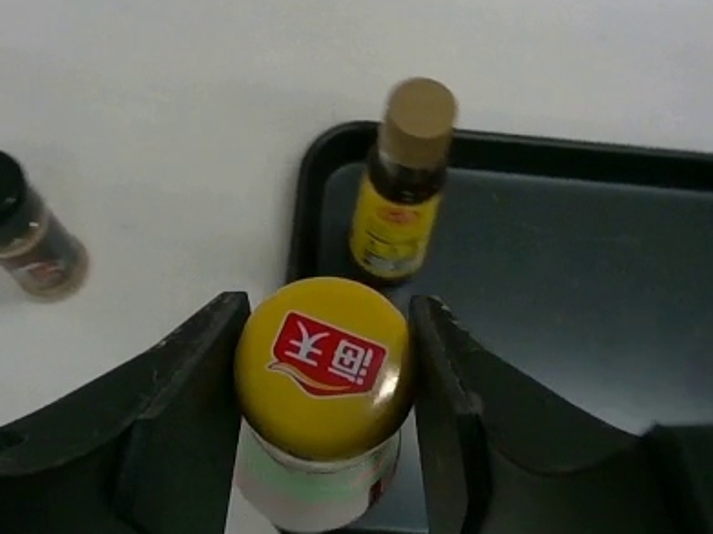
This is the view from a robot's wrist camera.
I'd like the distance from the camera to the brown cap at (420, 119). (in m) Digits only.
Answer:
0.27
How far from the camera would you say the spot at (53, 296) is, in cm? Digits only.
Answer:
39
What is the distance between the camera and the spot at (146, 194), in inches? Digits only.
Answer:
17
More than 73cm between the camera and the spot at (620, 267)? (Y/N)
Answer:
N
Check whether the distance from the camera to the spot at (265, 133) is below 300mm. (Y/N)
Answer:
N
